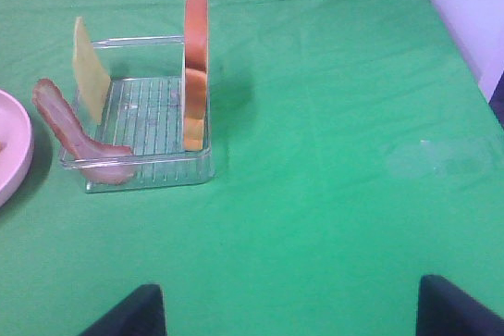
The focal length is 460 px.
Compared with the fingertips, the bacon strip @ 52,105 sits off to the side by 195 millimetres left.
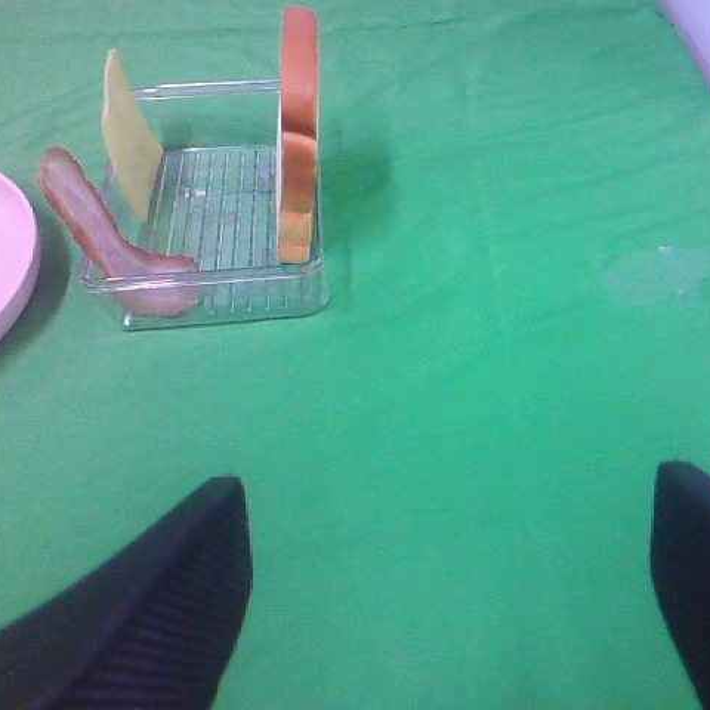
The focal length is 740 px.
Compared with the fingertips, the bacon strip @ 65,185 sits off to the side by 196 millimetres left.
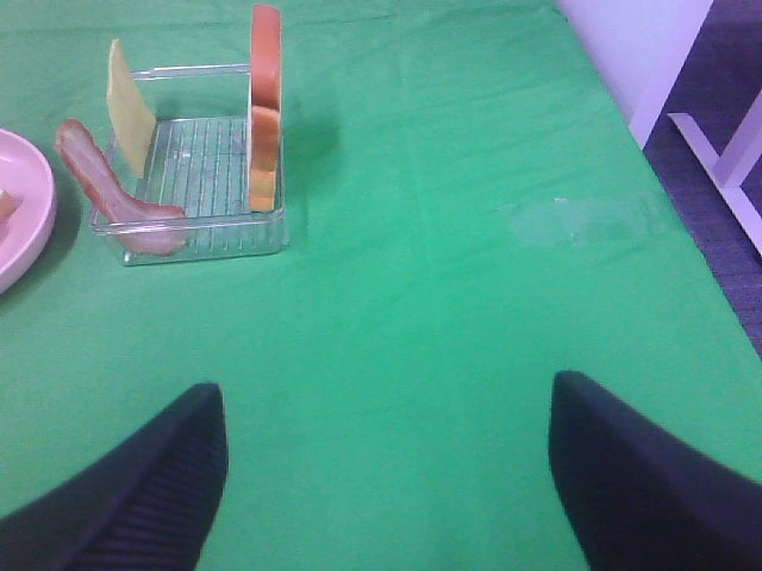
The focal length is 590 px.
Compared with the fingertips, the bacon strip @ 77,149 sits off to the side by 196 millimetres left.
